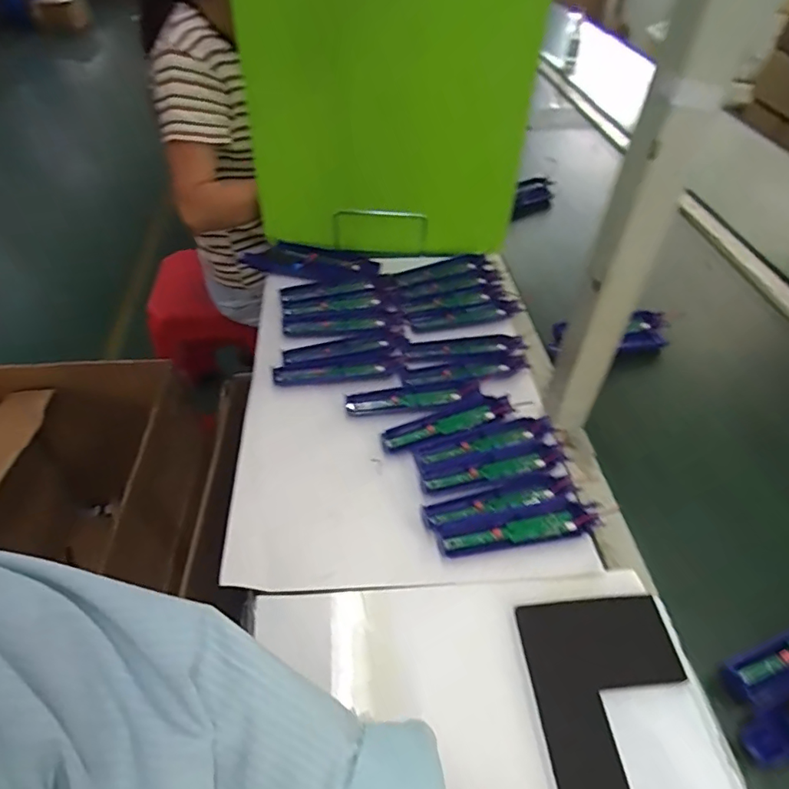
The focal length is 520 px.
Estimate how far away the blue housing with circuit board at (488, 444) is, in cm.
60.0
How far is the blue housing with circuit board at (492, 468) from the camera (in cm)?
57.8
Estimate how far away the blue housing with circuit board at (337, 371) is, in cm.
67.0
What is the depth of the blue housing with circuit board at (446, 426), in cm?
62.4
